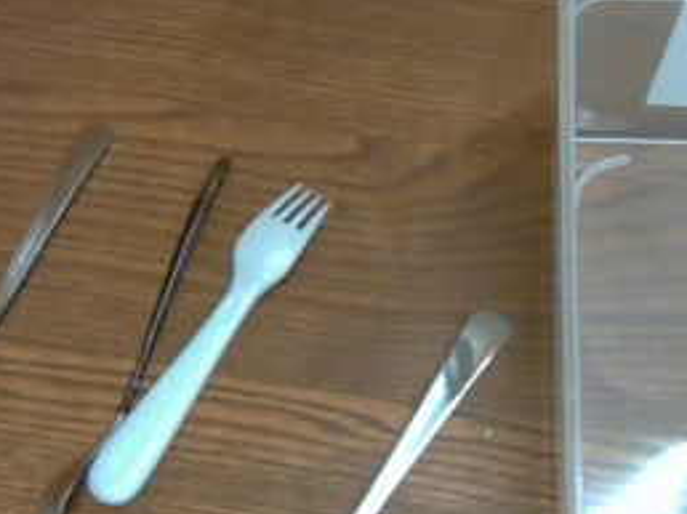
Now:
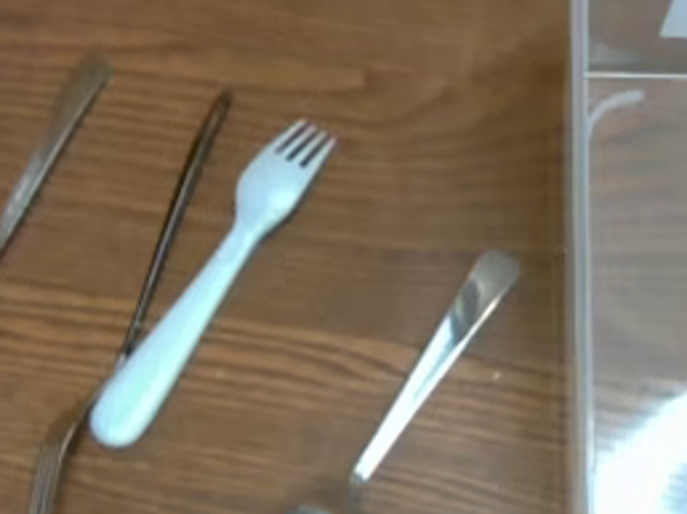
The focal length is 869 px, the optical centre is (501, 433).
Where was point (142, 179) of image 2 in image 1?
[142, 242]
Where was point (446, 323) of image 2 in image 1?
[438, 382]
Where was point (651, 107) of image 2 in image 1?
[637, 171]
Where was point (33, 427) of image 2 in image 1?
[31, 485]
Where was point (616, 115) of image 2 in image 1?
[604, 179]
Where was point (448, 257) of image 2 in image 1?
[441, 316]
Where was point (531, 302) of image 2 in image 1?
[522, 360]
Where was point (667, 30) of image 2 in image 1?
[652, 98]
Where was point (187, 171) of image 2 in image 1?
[187, 234]
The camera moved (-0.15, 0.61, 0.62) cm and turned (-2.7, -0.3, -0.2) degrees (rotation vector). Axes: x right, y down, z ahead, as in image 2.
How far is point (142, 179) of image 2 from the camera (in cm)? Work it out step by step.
In image 1: (142, 242)
Lens distortion: small
Corrected for the turn = (142, 242) rotated by (2.7, 0.3, 0.2) degrees = (144, 198)
Disparity in y = 198 - 179 = 19 px
Pixels from centre = 198 - 433 = -235 px
Depth = (focal length * move down - pixels from centre * move ahead) / disparity = (869 * 0.61 - (-235) * 0.62) / 19 = (530.09 - (-145.7)) / 19 = 675.79 / 19 = 35.6 cm
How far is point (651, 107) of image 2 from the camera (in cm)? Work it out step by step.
In image 1: (637, 171)
Lens distortion: small
Corrected for the turn = (637, 171) rotated by (2.7, 0.3, 0.2) degrees = (645, 126)
Disparity in y = 126 - 107 = 19 px
Pixels from centre = 126 - 433 = -307 px
Depth = (focal length * move down - pixels from centre * move ahead) / disparity = (869 * 0.61 - (-307) * 0.62) / 19 = (530.09 - (-190.34)) / 19 = 720.43 / 19 = 37.9 cm
